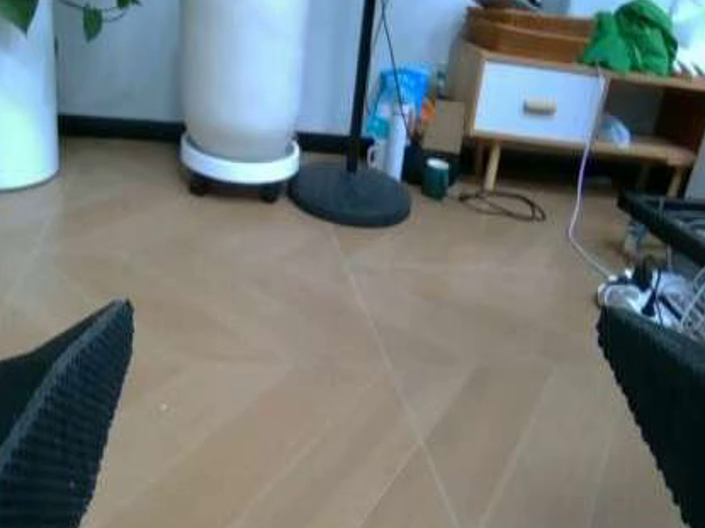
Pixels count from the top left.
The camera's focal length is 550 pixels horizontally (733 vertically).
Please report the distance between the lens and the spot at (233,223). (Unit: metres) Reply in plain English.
Depth: 1.64 meters.
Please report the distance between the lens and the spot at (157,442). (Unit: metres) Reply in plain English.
Depth: 0.89 meters.
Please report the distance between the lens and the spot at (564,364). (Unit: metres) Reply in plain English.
Depth: 1.29 meters.
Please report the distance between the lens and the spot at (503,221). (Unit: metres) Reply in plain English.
Depth: 1.98 meters.
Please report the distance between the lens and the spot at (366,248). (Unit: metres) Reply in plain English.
Depth: 1.64 meters.
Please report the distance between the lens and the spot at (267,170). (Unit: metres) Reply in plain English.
Depth: 1.75 meters.
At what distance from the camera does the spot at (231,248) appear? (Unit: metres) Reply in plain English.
The camera is 1.51 meters from the spot at (231,248).
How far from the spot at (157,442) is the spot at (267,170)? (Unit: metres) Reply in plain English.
Approximately 0.97 meters.
